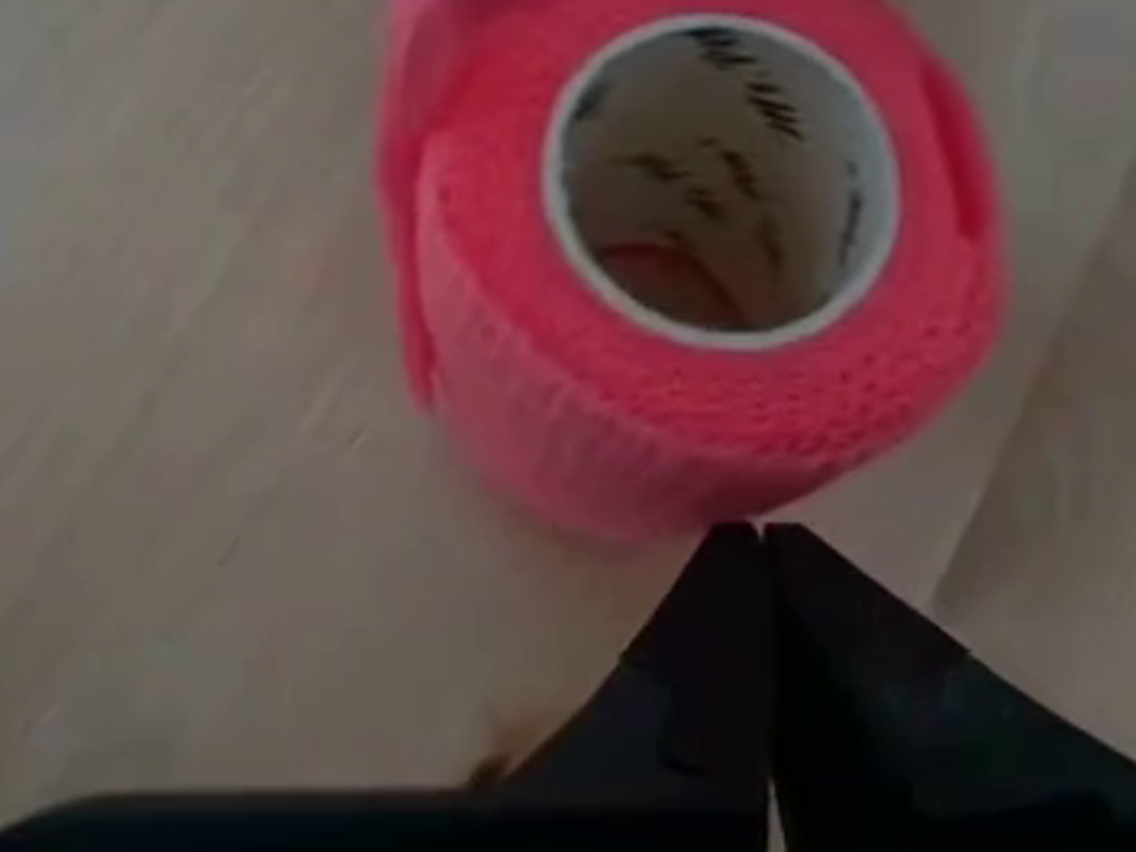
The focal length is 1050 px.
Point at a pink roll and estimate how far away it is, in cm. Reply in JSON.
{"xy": [689, 185], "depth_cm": 10.9}
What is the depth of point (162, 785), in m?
0.120
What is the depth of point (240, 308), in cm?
13.3
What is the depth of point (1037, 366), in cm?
14.9
